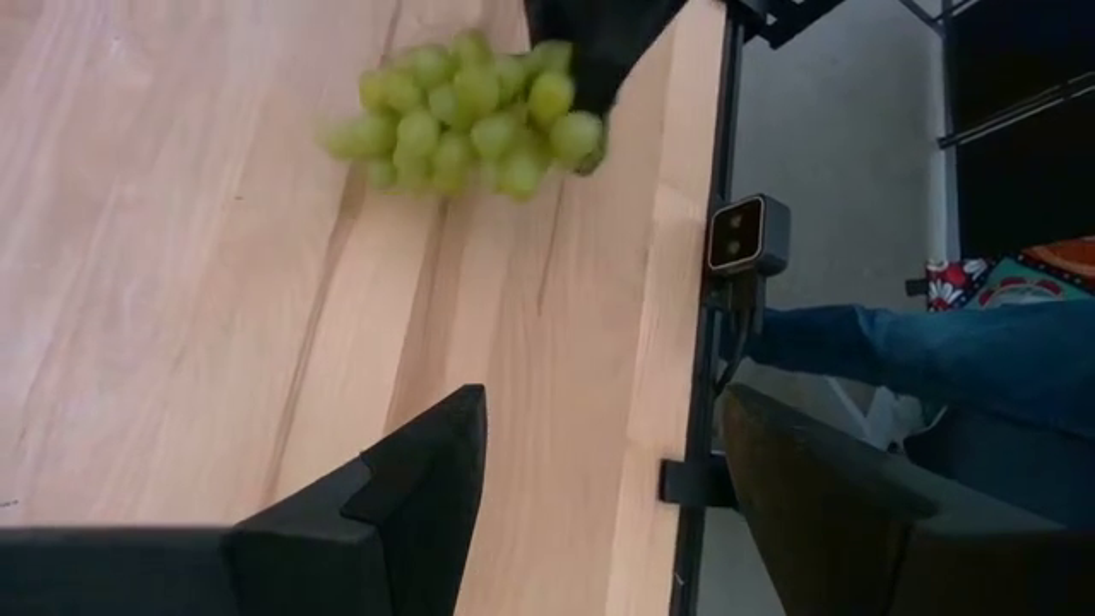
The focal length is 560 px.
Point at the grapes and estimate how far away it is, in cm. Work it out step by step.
Position in the image: (466, 124)
Edge pixels: (361, 107), (599, 118)
Span in the image = sqrt((599 - 361)**2 + (118 - 107)**2) = 238 px
Actual span ~ 11.6 cm
Depth = focal length * actual span / span in the image = 560 * 11.6 / 238 = 27.3 cm
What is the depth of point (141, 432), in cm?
23.3
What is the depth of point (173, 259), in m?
0.249
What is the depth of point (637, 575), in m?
0.321
